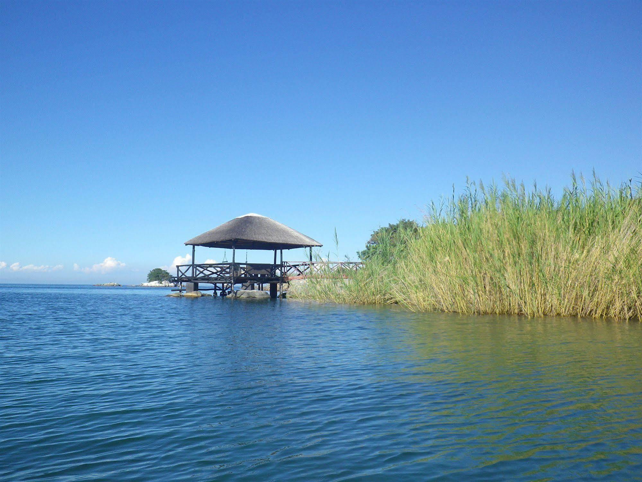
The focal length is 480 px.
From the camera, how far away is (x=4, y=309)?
68.4 feet

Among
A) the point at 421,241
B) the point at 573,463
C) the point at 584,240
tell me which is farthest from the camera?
the point at 421,241

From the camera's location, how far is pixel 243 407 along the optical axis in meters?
4.62

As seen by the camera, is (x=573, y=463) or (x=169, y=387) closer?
(x=573, y=463)

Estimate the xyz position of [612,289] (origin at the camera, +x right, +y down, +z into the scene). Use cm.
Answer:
(636, 107, 1058)

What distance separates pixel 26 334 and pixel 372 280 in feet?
36.8

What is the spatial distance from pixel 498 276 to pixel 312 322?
4.79 meters

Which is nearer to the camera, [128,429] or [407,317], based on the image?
[128,429]

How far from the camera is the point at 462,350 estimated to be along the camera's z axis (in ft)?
23.7

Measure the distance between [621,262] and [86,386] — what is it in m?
10.1

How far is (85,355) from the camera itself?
8023 mm

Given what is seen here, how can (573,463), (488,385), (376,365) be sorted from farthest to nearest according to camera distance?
1. (376,365)
2. (488,385)
3. (573,463)

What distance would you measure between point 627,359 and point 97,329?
444 inches

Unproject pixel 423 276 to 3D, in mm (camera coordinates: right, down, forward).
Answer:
(2892, 991, 13727)

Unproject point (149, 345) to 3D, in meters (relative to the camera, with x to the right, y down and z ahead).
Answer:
(-3.21, 1.96, 9.06)

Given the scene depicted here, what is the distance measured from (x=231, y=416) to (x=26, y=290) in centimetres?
7638

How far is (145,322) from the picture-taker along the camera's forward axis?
1398 cm

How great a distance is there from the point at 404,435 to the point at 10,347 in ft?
27.5

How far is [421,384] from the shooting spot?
5.27 meters

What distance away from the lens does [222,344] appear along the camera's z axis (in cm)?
908

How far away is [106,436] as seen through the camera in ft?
12.7

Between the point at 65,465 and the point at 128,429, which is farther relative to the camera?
the point at 128,429

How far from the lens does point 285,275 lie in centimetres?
2714
